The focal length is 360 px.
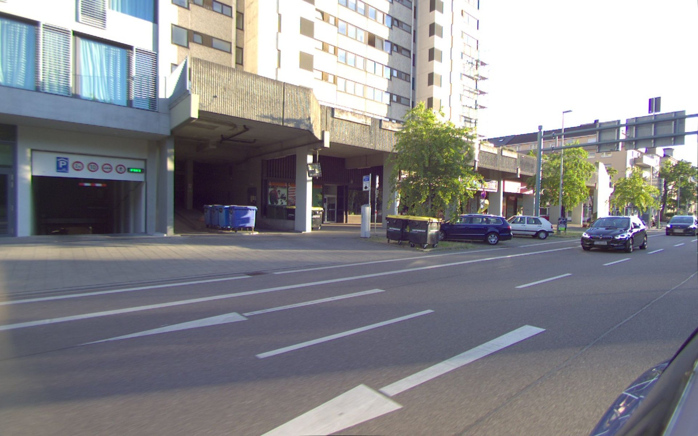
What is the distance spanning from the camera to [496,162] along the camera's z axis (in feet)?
98.5

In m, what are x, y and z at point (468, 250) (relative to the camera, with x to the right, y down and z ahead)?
(5.31, 1.51, 15.47)

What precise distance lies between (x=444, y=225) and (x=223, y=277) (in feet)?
43.7

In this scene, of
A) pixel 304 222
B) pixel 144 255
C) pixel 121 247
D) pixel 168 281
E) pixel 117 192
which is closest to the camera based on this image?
pixel 168 281

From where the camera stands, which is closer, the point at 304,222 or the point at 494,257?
the point at 494,257

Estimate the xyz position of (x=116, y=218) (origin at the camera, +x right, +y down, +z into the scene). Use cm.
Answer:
(-1607, 32, 2552)

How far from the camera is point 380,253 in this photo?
1372 centimetres

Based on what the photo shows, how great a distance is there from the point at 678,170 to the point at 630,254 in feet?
287

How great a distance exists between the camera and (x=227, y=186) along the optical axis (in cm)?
2945

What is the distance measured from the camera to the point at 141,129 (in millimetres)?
14634

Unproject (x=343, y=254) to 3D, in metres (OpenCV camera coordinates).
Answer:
(-0.02, 1.40, 13.02)

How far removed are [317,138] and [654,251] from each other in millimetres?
15849

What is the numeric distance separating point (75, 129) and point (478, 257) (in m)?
16.5

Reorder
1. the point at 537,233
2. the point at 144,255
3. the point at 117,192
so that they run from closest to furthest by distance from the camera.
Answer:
1. the point at 144,255
2. the point at 537,233
3. the point at 117,192

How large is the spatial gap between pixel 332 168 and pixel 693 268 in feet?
70.8

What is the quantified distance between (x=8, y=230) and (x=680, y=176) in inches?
4171

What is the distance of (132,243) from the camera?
512 inches

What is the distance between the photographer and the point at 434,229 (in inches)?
605

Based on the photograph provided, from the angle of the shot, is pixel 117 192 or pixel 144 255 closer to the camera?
pixel 144 255

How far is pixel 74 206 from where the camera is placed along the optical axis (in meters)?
29.8

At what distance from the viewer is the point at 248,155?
26155 mm

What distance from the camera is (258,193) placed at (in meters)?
25.0

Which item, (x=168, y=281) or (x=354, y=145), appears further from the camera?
(x=354, y=145)
